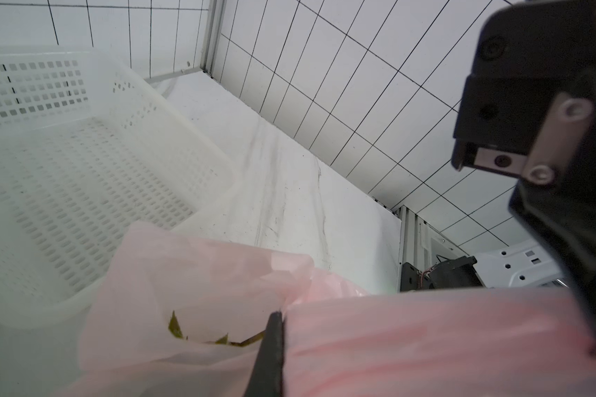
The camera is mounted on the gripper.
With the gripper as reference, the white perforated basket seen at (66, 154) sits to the left.
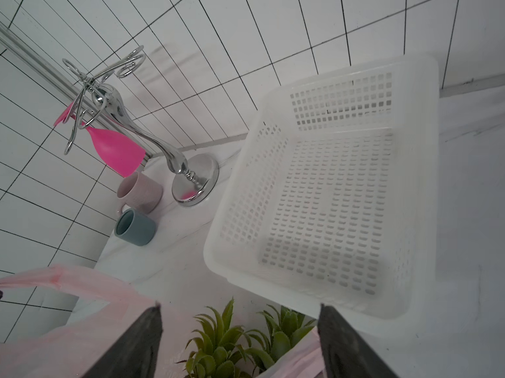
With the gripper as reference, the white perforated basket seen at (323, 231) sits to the right.
